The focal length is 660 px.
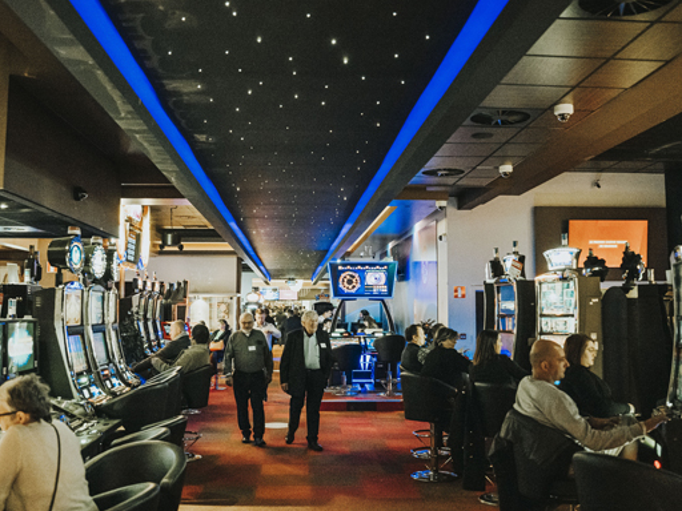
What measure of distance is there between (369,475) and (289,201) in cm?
401

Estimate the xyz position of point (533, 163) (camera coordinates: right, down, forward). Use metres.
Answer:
(2.17, -1.05, 7.50)

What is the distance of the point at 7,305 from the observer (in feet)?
13.9

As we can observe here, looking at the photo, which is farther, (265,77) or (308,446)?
(308,446)

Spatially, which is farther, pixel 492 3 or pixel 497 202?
pixel 497 202

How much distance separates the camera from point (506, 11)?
2.62 meters

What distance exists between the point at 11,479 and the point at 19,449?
100mm

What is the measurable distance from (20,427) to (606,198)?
8.84 m

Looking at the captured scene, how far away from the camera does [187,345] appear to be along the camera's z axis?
828cm

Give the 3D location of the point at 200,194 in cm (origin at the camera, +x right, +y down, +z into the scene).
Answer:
(-141, -61, 652)

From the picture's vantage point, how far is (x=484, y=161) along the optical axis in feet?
25.0

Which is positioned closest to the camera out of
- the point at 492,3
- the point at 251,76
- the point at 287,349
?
the point at 492,3

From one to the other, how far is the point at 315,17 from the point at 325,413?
20.6 feet

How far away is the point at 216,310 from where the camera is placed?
18.3 meters

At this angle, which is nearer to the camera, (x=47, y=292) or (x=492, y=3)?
(x=492, y=3)

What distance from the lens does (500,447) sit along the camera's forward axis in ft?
10.8

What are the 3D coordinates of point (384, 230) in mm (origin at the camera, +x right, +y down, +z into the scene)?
(913, -529, 14026)

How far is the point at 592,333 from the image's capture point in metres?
6.24

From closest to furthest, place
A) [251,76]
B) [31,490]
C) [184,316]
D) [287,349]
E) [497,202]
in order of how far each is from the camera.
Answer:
[31,490] → [251,76] → [287,349] → [497,202] → [184,316]

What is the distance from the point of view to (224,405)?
29.9 ft

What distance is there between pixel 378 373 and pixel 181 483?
8360 millimetres

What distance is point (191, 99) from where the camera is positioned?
4329mm

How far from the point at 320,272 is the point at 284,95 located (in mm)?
16060
